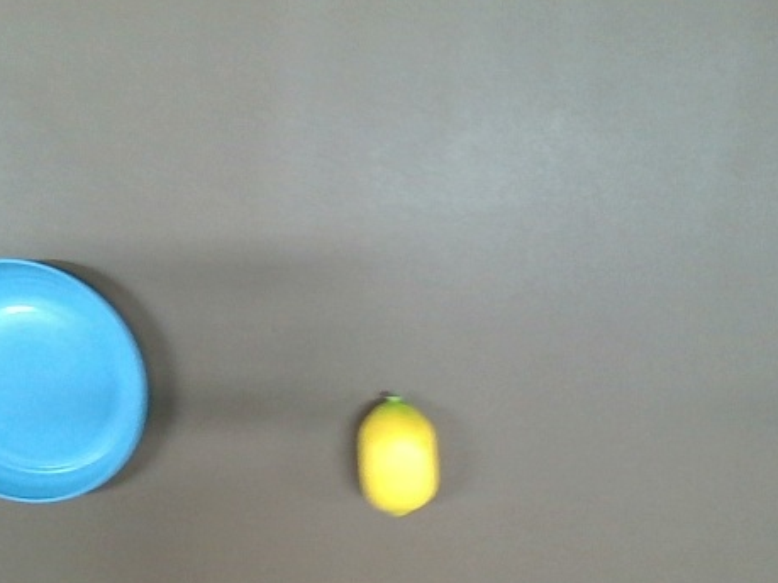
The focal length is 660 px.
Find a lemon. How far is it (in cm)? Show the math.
Pixel: (397, 439)
Opposite edges: (398, 397), (398, 516)
Span in the image = 516 - 397 = 119 px
Actual span ~ 9.0 cm
Depth = focal length * actual span / span in the image = 660 * 9.0 / 119 = 49.9 cm
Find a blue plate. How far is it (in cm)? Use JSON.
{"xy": [21, 378], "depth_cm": 52.8}
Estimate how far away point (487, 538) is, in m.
0.554
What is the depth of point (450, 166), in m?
0.482
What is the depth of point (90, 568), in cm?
57.9
